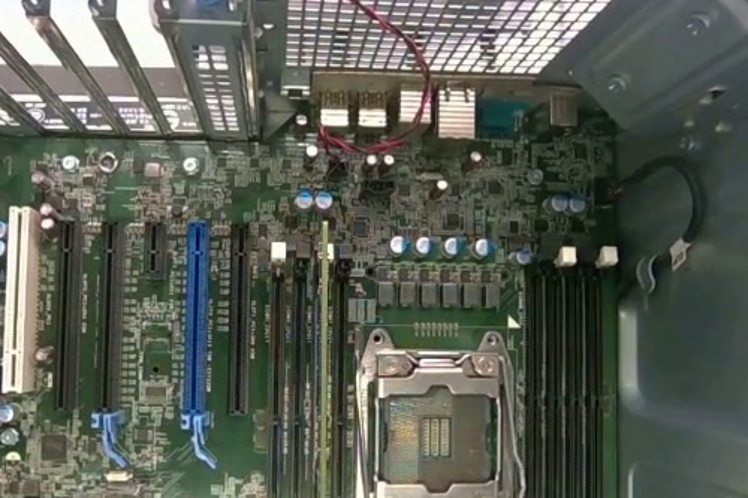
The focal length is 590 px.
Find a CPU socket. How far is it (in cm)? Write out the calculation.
Position in the image: (439, 462)
Endpoints: (359, 435), (516, 435)
Apparent size = 516 − 359 = 157 px
Physical size ≈ 7.8 cm
Depth = focal length × physical size ÷ apparent size = 590 × 7.8 ÷ 157 = 29.3 cm
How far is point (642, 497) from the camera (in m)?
0.277
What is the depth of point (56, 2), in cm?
18.2
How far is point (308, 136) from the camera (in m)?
0.295
